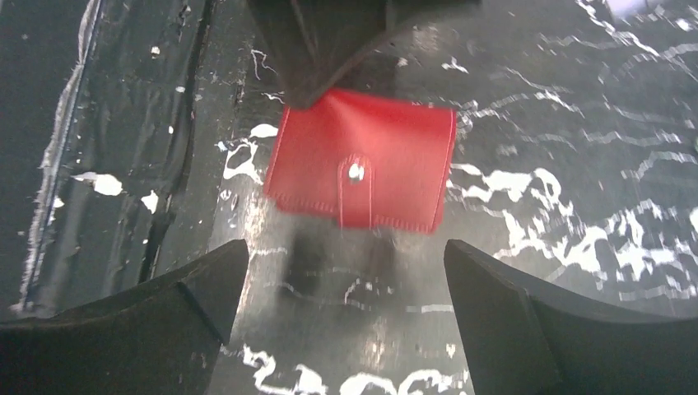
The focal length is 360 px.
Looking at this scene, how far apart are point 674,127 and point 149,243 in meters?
0.355

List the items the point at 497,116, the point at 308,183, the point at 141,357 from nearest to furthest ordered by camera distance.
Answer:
the point at 141,357
the point at 308,183
the point at 497,116

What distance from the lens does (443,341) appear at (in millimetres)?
225

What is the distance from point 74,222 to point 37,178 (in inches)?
1.35

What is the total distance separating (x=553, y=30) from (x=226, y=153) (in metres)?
0.232

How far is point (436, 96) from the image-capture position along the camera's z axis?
0.762 feet

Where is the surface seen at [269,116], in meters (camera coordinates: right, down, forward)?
(-0.051, -0.054, 0.227)

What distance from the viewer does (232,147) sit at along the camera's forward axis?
8.83 inches

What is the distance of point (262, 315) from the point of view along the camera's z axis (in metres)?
0.220

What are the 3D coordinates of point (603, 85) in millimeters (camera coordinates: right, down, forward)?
(171, -78, 238)

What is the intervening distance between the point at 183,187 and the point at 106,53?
9.8 cm

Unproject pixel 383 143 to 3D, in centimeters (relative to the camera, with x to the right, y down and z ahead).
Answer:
(1.9, -3.3, 20.4)

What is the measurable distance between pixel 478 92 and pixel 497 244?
100 millimetres

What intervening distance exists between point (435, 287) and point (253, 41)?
19.7cm

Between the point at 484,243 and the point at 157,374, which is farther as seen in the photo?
the point at 484,243

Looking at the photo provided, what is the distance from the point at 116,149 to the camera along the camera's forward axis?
0.224 meters

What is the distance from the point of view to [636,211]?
23.5cm

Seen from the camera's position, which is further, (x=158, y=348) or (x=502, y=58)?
(x=502, y=58)

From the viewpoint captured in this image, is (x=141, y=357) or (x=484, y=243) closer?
(x=141, y=357)

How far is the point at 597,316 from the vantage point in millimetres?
61

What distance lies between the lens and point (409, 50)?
0.233 m

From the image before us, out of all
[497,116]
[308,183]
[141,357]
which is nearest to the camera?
[141,357]

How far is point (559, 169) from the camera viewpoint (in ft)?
0.767
